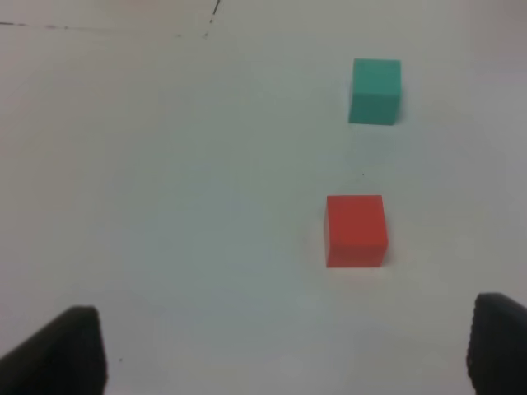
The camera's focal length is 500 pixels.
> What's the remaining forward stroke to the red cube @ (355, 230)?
219 mm.
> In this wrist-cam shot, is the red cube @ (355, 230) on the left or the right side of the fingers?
Right.
